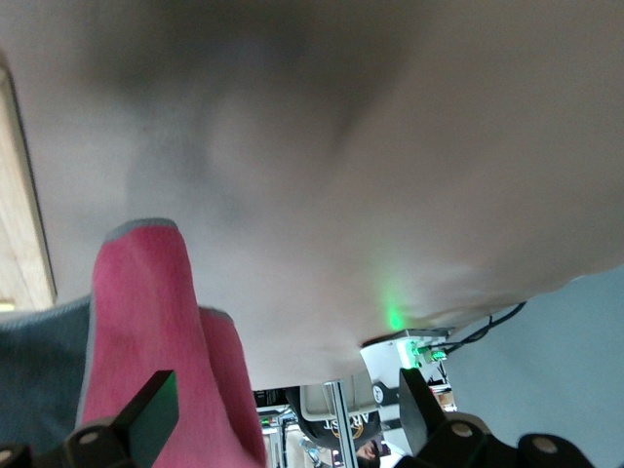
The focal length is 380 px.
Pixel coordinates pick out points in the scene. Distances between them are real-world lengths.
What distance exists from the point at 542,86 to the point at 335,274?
0.271 meters

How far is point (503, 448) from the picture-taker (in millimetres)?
102

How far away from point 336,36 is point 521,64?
10.7 centimetres

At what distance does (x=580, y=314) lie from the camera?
753 millimetres

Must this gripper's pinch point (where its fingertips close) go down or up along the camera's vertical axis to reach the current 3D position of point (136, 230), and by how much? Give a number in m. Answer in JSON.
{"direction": "up", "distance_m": 0.063}

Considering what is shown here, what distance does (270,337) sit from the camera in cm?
62.0

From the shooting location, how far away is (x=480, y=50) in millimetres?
191

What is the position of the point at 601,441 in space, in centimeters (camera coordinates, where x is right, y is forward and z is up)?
(55.7, 72.8, -40.0)

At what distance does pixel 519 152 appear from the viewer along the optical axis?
0.275 meters

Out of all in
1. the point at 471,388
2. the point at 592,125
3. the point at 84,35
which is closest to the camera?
the point at 84,35

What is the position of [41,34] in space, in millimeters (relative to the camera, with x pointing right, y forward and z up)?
(-112, 154, 83)

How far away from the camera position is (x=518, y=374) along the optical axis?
0.880 m

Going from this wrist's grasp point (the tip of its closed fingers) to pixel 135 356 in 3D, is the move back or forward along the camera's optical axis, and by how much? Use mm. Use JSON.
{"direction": "forward", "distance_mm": 26}

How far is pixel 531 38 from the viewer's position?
0.190 m

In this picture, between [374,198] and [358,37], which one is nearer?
[358,37]

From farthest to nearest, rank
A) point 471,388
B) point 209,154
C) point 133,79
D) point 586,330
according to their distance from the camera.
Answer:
point 471,388 → point 586,330 → point 209,154 → point 133,79

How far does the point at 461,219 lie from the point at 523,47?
19.1cm

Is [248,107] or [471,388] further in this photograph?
[471,388]

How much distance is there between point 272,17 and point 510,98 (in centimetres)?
15.1

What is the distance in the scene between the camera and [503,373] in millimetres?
915

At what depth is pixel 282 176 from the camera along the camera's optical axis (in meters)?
0.256

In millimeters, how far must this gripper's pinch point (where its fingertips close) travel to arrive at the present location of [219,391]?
67

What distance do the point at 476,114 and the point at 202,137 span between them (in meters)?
0.166

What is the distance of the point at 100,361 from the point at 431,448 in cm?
17.0

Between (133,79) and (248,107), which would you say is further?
(248,107)

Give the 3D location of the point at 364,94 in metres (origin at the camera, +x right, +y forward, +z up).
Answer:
(0.027, 0.204, 0.077)

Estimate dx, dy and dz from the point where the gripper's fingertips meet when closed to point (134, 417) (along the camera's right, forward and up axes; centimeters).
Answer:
(-4.5, -4.9, 0.4)
